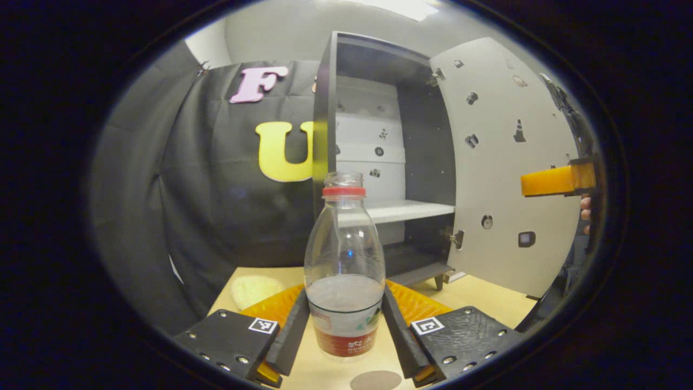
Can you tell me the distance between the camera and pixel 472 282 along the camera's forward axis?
1.567 feet

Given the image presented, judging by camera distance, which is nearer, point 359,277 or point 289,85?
point 359,277

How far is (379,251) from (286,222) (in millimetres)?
653

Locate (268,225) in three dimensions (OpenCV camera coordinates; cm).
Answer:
(-33.4, 12.9, 67.9)

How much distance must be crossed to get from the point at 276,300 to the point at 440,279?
0.581 m

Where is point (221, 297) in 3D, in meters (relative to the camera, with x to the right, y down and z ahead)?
(-0.455, 0.408, 0.399)

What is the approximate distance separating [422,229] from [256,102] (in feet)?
3.331

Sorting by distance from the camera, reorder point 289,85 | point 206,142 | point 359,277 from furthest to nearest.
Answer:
point 289,85 > point 206,142 > point 359,277

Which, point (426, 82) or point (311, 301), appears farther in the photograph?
point (426, 82)

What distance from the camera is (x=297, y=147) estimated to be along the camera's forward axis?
0.718m

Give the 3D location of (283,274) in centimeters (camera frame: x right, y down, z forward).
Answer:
(-27.5, 37.9, 65.3)

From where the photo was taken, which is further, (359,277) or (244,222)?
(244,222)

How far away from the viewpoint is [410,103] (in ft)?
1.970

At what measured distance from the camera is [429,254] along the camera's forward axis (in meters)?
0.555

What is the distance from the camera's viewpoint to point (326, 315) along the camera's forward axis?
0.100 metres

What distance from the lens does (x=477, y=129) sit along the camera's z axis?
32.3 cm

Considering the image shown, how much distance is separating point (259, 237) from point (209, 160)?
18.55 inches

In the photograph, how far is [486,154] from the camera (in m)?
0.312

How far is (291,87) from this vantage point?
2.366 feet

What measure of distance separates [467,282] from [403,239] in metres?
0.375

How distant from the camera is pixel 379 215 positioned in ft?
1.270

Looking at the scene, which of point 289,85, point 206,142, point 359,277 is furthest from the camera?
point 289,85

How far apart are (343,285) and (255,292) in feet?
1.407
